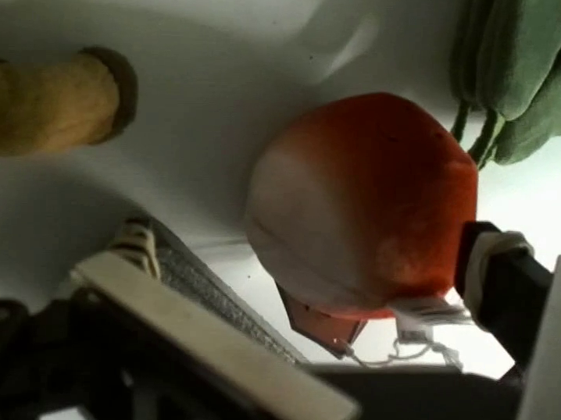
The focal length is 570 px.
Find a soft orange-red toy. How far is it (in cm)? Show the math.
Pixel: (364, 176)
Edges: (254, 250), (474, 165)
Size in the image = √((474 − 254)² + (250 − 165)²) = 236 px
True size ≈ 7.6 cm
Distance = focal length × true size / size in the image = 570 × 7.6 / 236 = 18.4 cm
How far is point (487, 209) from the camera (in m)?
0.28
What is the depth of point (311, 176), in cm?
18.6
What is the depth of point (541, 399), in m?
0.08
